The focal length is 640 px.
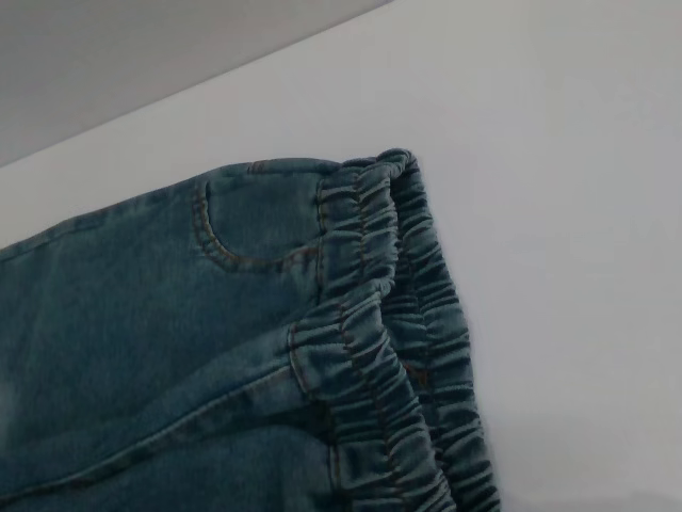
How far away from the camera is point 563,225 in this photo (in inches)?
11.80

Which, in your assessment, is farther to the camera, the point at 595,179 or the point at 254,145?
the point at 254,145

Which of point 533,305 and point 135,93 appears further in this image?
point 135,93

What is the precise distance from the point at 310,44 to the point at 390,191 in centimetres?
15.5

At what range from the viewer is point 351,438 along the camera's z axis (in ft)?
0.873

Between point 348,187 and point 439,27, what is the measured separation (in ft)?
0.432

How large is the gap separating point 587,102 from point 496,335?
13.3 cm

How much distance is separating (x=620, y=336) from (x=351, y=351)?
0.364ft

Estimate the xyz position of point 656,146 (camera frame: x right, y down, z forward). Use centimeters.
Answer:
(14.2, -5.1, 30.2)

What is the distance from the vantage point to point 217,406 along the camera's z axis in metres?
0.284

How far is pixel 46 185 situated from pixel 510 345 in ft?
1.185

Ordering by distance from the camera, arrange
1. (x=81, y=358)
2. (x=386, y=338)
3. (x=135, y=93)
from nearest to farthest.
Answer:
(x=386, y=338) < (x=81, y=358) < (x=135, y=93)

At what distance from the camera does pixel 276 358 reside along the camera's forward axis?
0.288 metres

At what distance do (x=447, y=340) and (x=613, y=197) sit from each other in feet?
0.332

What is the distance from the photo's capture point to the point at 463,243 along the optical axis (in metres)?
0.314

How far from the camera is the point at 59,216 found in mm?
450

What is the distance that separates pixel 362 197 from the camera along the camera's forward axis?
13.13 inches

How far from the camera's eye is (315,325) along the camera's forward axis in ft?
0.964

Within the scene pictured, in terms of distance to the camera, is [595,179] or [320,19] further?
[320,19]

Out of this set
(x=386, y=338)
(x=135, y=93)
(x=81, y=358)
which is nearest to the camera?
(x=386, y=338)

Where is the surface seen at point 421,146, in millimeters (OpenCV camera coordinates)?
(39, -61, 356)

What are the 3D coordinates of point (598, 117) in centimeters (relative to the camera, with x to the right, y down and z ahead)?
(12.3, -6.9, 32.2)

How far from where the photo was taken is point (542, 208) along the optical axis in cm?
30.8
